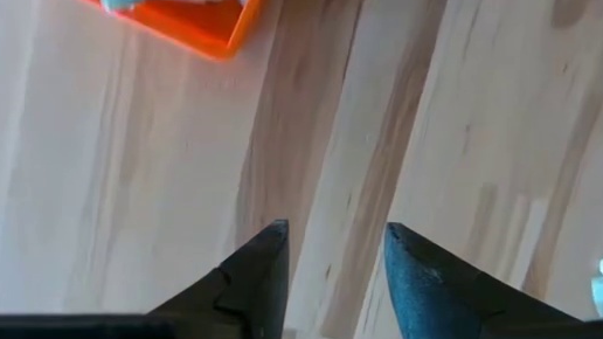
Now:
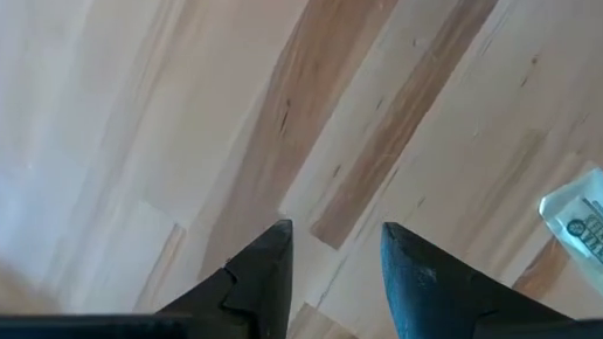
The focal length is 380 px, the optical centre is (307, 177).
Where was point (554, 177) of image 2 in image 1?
[513, 220]
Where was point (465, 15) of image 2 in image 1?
[401, 105]
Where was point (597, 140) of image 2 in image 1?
[536, 181]
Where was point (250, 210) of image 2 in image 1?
hidden
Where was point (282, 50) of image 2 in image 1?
[241, 175]
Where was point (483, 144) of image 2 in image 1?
[449, 209]
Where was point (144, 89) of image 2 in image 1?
[100, 249]
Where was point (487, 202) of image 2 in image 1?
[468, 258]
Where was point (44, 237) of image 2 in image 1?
out of view
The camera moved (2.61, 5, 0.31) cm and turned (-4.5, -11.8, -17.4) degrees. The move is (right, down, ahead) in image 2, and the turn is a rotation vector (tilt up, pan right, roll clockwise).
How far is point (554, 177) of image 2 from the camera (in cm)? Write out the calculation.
In image 1: (513, 220)
Lens distortion: small
Corrected for the turn = (513, 220) rotated by (4.5, 11.8, 17.4) degrees = (602, 274)
Disparity in y = 274 - 177 = 97 px
Pixels from centre = 274 - 177 = 97 px
Depth = (focal length * move down - pixels from centre * move ahead) / disparity = (380 * 5 - 97 * 0.31) / 97 = (1900 - 30.07) / 97 = 1869.93 / 97 = 19.3 cm
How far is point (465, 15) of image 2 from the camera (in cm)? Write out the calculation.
In image 1: (401, 105)
Lens distortion: small
Corrected for the turn = (401, 105) rotated by (4.5, 11.8, 17.4) degrees = (515, 114)
Disparity in y = 114 - 15 = 99 px
Pixels from centre = 114 - 177 = -63 px
Depth = (focal length * move down - pixels from centre * move ahead) / disparity = (380 * 5 - (-63) * 0.31) / 99 = (1900 - (-19.53)) / 99 = 1919.53 / 99 = 19.4 cm
